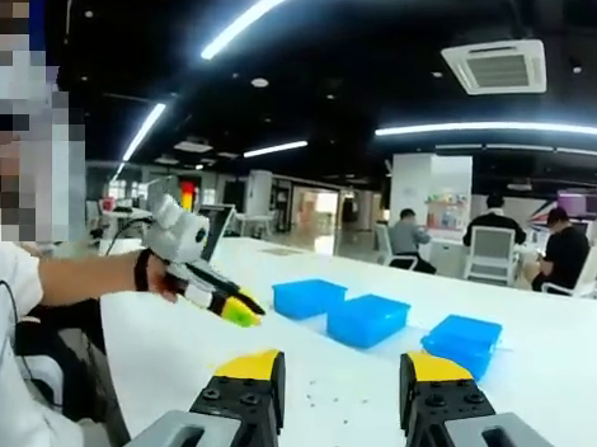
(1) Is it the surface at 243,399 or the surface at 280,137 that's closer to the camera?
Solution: the surface at 243,399
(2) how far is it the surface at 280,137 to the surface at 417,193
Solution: 2.80 m
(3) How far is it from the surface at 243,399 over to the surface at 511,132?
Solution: 4.94 m
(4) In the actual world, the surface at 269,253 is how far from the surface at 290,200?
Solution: 3.53 m
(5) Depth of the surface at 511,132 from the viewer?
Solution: 3.22 m
